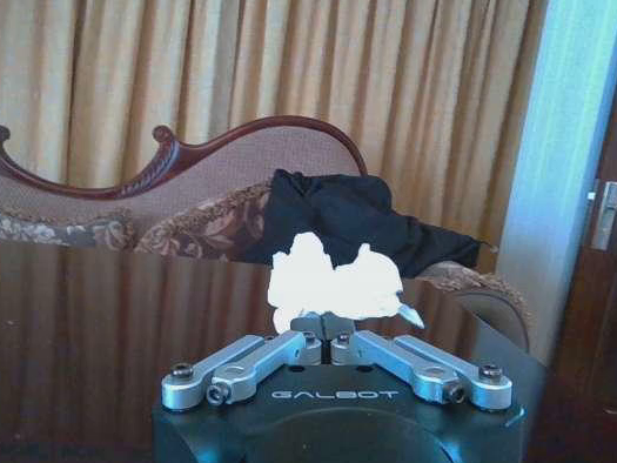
1. So how far away from us is the surface at (143, 329) in this picture?
0.36 m.
2. Is distance camera to the surface at (181, 214) smaller than 2 m? (Y/N)
Y.
3. Can you tell how far the surface at (106, 163) is from the camera?
2.09 m.
